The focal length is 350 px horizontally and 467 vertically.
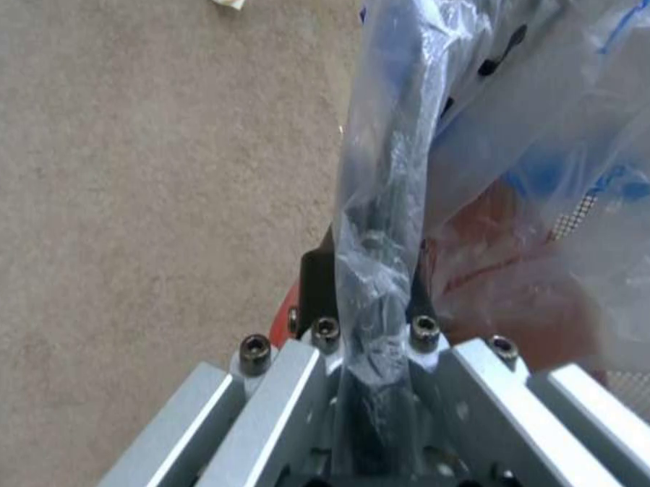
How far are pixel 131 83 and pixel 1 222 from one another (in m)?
0.208

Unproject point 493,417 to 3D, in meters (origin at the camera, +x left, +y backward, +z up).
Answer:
(-0.034, -0.072, -0.027)

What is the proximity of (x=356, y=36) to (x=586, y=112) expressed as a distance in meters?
0.585

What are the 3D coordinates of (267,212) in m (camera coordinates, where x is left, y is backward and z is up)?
(0.079, -0.490, 0.032)

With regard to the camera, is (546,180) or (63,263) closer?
(546,180)

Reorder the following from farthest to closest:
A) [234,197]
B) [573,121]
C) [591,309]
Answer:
[234,197], [591,309], [573,121]

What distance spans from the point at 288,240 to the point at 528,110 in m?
0.365

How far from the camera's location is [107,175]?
1.441 ft

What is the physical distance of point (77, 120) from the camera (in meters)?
0.453

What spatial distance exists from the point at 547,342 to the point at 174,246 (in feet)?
1.288

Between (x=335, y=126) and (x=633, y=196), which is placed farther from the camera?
(x=335, y=126)

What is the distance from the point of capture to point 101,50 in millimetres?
500

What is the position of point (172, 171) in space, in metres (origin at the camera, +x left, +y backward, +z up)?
(0.204, -0.469, 0.072)

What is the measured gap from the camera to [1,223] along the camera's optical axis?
386mm

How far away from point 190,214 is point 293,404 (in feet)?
1.378

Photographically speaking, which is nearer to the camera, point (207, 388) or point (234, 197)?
point (207, 388)

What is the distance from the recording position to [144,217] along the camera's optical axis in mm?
436

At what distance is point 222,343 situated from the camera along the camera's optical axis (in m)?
0.412

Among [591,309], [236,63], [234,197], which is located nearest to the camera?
[591,309]

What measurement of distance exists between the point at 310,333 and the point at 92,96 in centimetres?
51.3

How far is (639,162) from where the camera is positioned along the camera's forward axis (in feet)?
0.523

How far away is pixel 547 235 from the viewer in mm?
186

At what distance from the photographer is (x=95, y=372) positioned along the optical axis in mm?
364
